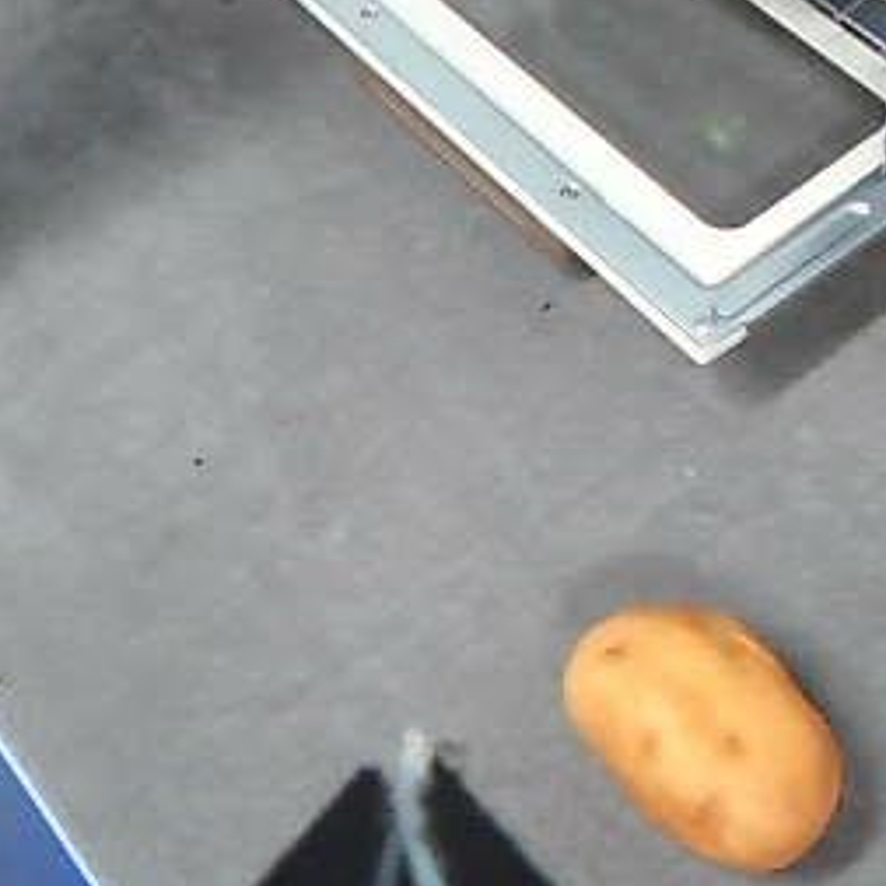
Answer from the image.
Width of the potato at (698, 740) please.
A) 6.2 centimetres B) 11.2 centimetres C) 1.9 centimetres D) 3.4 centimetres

A)

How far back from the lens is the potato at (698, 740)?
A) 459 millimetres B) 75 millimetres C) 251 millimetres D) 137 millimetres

A)

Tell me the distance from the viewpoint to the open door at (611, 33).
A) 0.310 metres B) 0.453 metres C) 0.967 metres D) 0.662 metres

D)

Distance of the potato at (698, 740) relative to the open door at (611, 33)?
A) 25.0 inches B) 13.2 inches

B)

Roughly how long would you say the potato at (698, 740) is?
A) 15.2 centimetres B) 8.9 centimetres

B)

